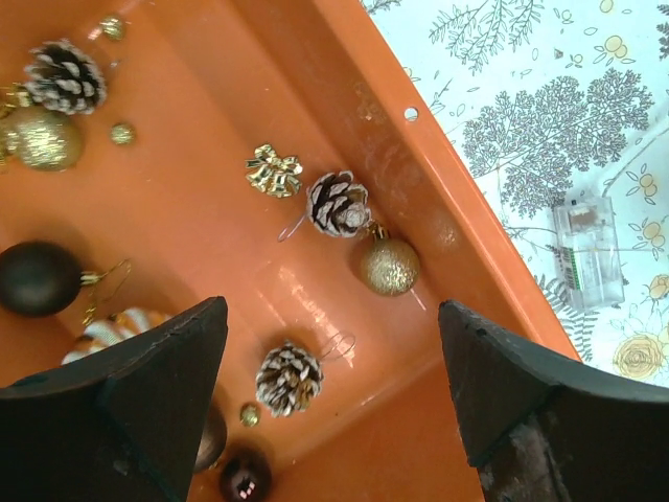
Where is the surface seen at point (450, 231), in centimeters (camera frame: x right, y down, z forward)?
(5.3, -1.1, 19.0)

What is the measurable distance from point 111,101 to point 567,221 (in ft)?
1.01

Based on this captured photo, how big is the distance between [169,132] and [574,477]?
269 mm

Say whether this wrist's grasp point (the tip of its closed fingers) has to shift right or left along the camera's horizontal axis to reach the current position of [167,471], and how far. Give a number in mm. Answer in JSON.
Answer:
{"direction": "left", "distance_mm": 39}

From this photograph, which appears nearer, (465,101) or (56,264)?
(56,264)

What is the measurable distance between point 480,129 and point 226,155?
0.17 m

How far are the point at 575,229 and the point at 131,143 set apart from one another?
0.30 meters

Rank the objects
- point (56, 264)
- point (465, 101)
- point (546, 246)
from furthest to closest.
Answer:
1. point (546, 246)
2. point (465, 101)
3. point (56, 264)

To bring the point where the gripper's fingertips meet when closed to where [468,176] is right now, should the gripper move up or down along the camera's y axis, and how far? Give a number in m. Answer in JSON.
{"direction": "up", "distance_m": 0.053}

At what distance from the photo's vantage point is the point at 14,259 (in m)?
0.24

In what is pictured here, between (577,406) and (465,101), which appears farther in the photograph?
(465,101)

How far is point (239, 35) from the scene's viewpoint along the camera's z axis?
254 mm

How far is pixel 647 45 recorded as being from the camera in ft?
0.88

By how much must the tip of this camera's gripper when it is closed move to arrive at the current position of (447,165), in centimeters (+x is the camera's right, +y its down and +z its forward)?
(4.9, -5.7, 2.3)

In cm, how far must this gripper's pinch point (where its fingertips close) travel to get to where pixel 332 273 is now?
13.5

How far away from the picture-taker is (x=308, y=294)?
0.933ft

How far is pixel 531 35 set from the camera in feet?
0.86

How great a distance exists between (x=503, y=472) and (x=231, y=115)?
24.3cm

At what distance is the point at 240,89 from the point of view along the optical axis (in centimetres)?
25.9

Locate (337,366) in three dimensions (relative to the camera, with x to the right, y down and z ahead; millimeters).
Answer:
(1, 80, 294)

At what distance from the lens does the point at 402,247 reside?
0.830 ft

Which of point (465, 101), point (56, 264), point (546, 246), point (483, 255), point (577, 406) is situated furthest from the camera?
point (546, 246)

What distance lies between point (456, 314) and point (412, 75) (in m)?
0.19

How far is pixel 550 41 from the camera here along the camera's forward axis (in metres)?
0.27

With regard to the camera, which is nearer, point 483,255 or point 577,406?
point 577,406

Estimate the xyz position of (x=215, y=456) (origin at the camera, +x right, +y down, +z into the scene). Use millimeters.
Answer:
(-80, 135, 270)

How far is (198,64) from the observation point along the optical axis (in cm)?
25.5
